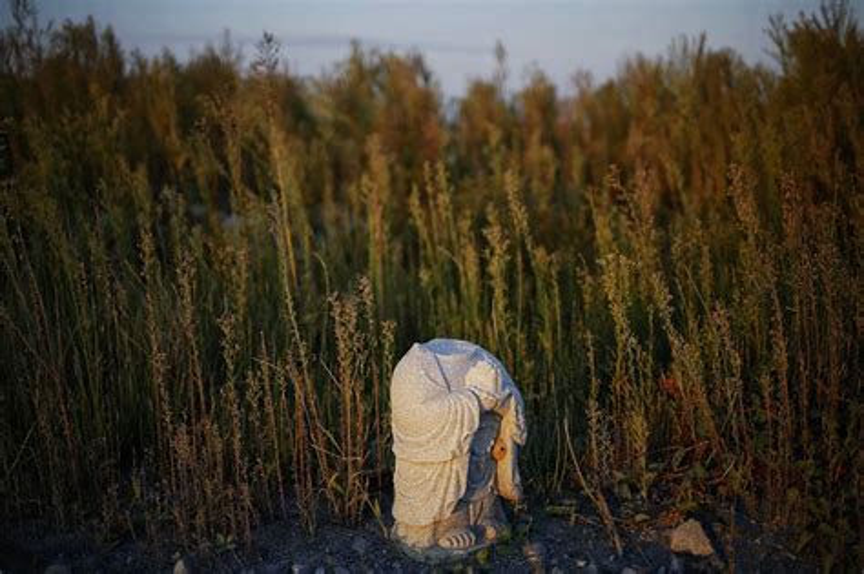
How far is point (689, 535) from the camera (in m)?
2.73
